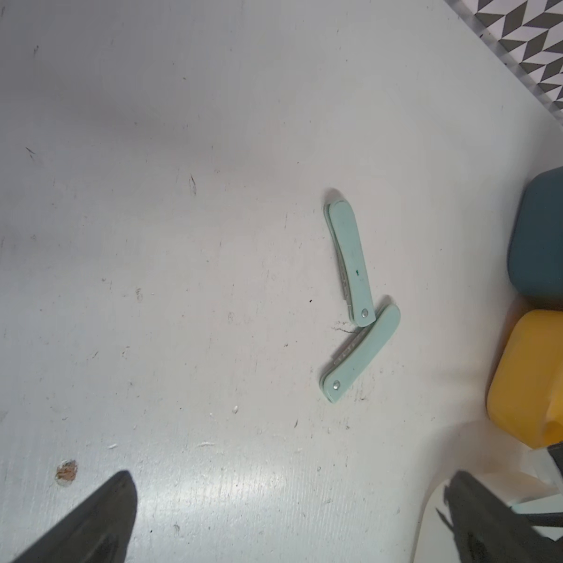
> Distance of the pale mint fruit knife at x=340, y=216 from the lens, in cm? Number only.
24.3
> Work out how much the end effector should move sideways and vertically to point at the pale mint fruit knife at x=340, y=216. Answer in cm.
right: 4.8 / up: 3.4
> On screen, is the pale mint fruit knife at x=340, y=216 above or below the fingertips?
above
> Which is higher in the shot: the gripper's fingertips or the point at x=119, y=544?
the gripper's fingertips
